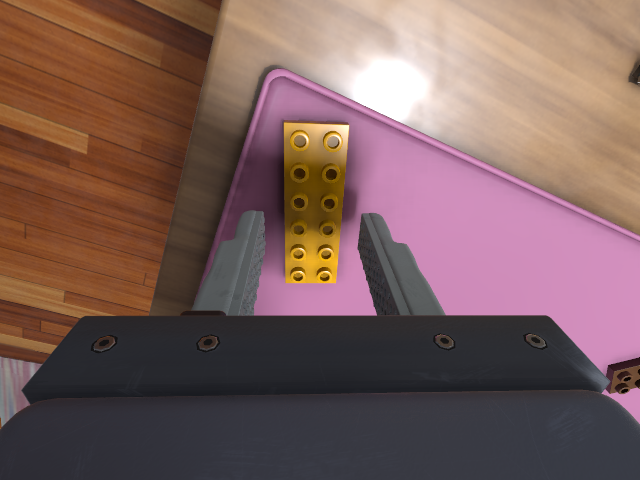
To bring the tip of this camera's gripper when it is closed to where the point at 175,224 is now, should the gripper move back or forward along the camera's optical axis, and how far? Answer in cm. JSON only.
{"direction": "forward", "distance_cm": 2.8}

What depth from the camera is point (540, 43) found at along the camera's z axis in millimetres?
155

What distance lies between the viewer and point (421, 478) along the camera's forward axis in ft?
0.157

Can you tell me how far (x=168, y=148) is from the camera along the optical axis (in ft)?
2.956

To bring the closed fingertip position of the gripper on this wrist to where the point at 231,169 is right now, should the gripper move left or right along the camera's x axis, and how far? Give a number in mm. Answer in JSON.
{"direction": "left", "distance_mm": 44}

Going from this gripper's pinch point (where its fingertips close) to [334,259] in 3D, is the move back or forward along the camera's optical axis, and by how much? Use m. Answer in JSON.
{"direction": "forward", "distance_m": 0.034}

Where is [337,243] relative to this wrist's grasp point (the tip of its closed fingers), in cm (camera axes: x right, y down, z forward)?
(1.4, 0.7, 2.9)

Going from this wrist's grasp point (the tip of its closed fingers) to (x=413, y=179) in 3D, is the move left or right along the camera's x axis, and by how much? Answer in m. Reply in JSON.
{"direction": "right", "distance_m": 0.055}

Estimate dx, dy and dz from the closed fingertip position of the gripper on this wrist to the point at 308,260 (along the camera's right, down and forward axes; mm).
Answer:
(-3, 17, 33)

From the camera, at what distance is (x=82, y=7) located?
73.7 centimetres

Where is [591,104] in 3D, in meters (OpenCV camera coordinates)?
(0.140, -0.070, 0.171)

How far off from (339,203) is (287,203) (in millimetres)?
28

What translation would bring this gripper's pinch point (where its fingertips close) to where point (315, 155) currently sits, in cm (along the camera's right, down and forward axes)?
(0.2, -3.7, 0.2)

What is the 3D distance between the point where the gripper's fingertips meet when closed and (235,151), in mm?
58

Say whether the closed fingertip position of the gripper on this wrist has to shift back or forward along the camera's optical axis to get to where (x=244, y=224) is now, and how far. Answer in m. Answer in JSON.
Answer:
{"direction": "back", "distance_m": 0.021}

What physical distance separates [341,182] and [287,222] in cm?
3.7

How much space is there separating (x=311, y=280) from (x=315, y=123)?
9.3 cm

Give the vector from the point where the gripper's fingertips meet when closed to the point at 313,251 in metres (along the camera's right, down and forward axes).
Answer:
(0.000, 0.012, 0.030)

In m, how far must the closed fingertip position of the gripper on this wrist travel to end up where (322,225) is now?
0.018

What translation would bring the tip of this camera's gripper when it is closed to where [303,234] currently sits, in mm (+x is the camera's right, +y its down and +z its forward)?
(-5, 2, 19)
